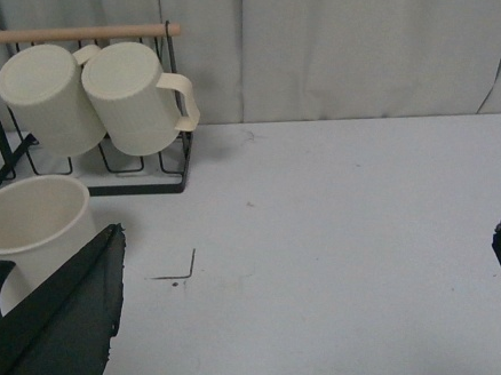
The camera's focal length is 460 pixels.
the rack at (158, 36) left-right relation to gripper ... left
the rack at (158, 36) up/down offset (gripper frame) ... 3.6 inches down
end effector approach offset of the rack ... 15.3 inches
